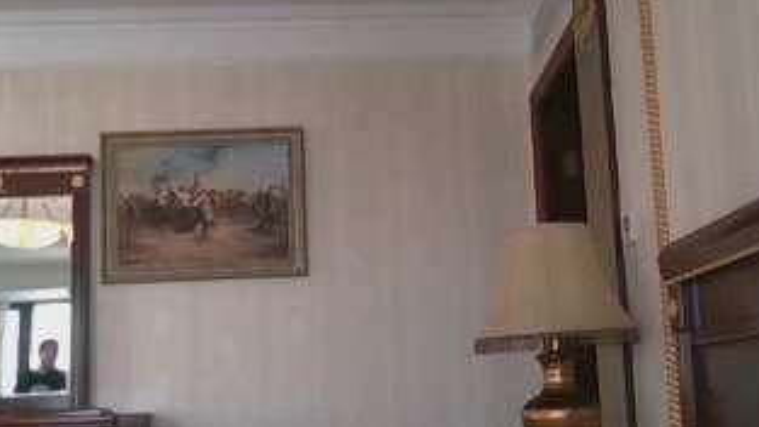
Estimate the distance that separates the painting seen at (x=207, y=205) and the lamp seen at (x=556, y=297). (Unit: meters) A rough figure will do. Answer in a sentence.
The painting seen at (x=207, y=205) and the lamp seen at (x=556, y=297) are 1.9 m apart.
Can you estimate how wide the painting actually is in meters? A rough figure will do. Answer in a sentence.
In reality, the painting is 0.8 m wide.
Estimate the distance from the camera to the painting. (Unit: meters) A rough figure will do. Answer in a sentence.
In this image, the depth of the painting is roughly 3.7 m.
